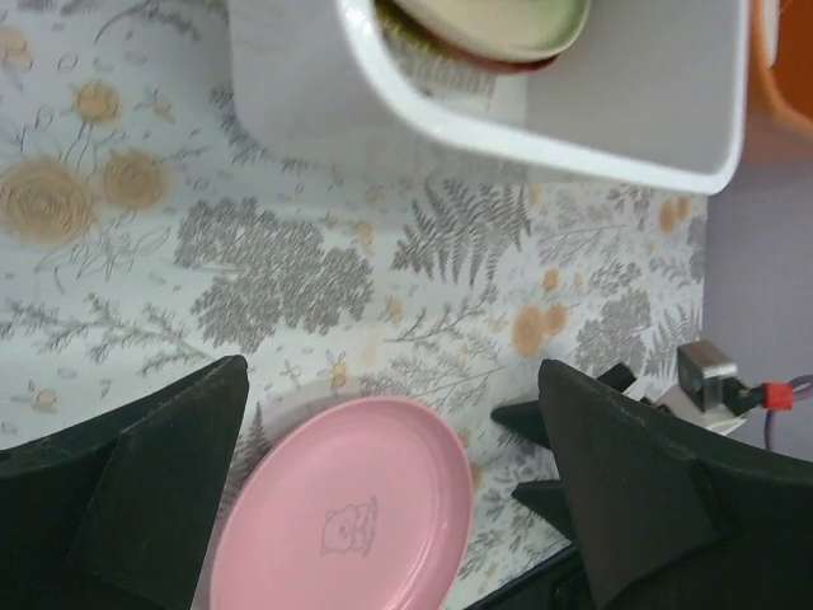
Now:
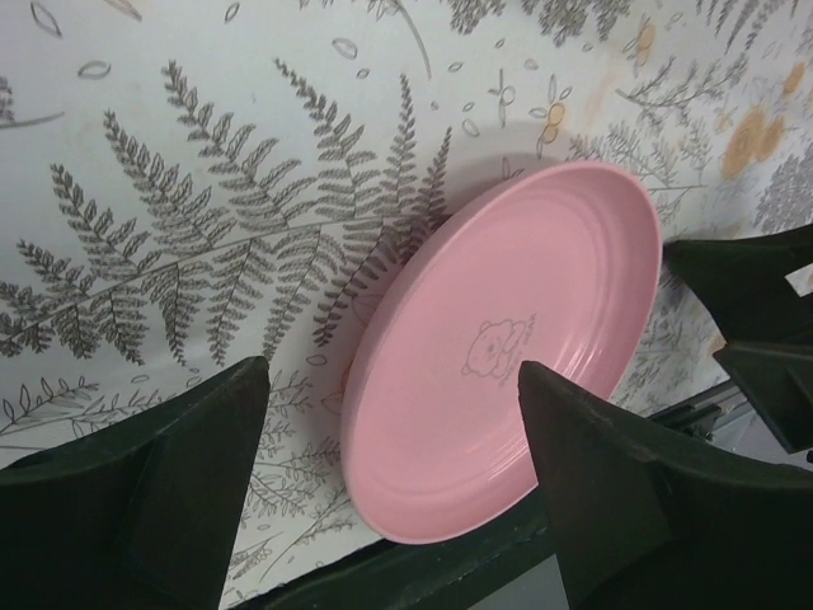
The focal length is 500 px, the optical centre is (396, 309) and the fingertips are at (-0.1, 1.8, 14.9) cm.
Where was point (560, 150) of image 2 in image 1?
[353, 387]
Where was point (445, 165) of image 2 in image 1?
[262, 422]
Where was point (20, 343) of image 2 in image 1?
out of view
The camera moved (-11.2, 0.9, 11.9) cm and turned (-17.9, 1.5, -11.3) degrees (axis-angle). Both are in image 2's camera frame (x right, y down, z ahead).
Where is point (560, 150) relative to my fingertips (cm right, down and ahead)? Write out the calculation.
Same point in image 1: (353, 387)
Lens distortion: small
With the camera's turn undone = (353, 387) rotated by (17.9, -1.5, 11.3) degrees = (341, 219)
Parallax in x = 341 - 560 = -219 px
Pixels from centre = 341 - 396 = -55 px
Depth = (focal length × move right - pixels from centre × move ahead) / parallax = (500 × (-11.2) - (-55) × 11.9) / (-219) = (-5600 - (-654.5)) / (-219) = -4945.5 / (-219) = 22.6 cm
Right of the camera = (x - centre x) × depth / focal length = (560 - 396) × 22.6 / 500 = 7.4 cm
Down from the camera = (y - centre y) × depth / focal length = (150 - 309) × 22.6 / 500 = -7.2 cm
Offset = (right, down, depth) - fingertips = (7.4, -7.2, 22.6) - (-0.1, 1.8, 14.9) = (7.5, -9.0, 7.7) cm
Would closing now pinch that exact spot? no
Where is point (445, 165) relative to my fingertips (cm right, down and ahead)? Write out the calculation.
Same point in image 1: (262, 422)
Lens distortion: small
With the camera's turn undone = (262, 422) rotated by (17.9, -1.5, 11.3) degrees = (246, 236)
Parallax in x = 246 - 445 = -199 px
Pixels from centre = 246 - 396 = -150 px
Depth = (focal length × move right - pixels from centre × move ahead) / parallax = (500 × (-11.2) - (-150) × 11.9) / (-199) = (-5600 - (-1785)) / (-199) = -3815 / (-199) = 19.2 cm
Right of the camera = (x - centre x) × depth / focal length = (445 - 396) × 19.2 / 500 = 1.9 cm
Down from the camera = (y - centre y) × depth / focal length = (165 - 309) × 19.2 / 500 = -5.5 cm
Offset = (right, down, depth) - fingertips = (1.9, -5.5, 19.2) - (-0.1, 1.8, 14.9) = (2.0, -7.3, 4.3) cm
Would closing now pinch that exact spot? no
